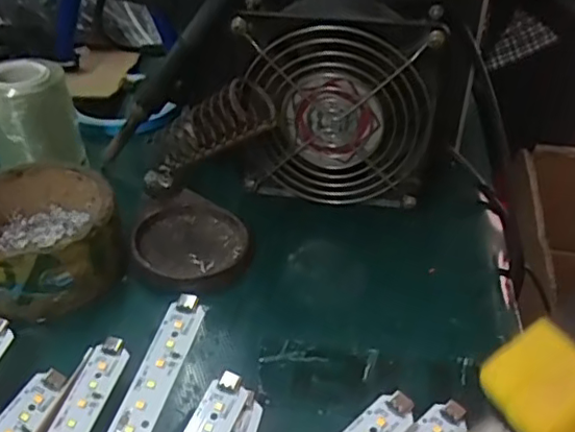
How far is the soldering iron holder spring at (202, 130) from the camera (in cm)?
35.1
